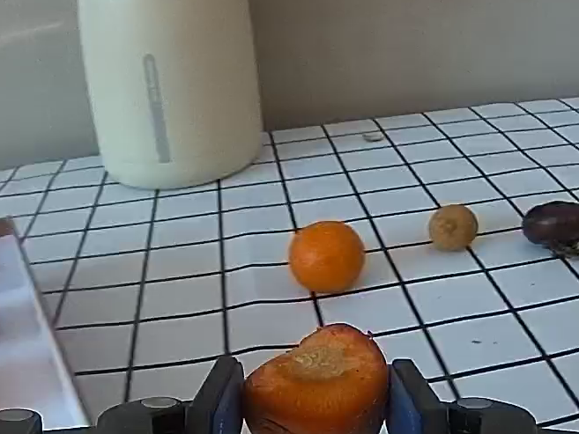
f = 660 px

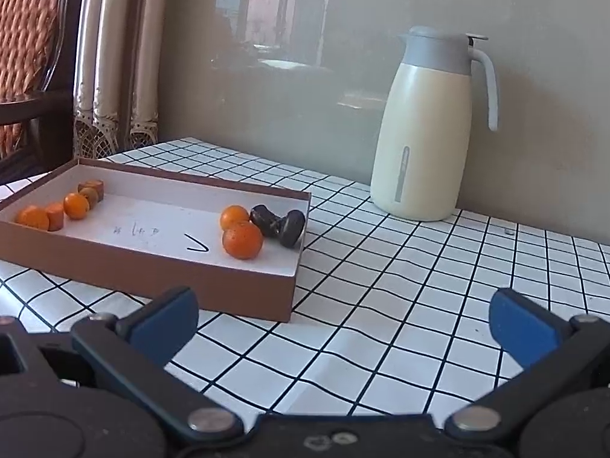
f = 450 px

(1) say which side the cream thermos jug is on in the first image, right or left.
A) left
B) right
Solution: A) left
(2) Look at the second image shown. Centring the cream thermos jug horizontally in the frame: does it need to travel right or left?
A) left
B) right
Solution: A) left
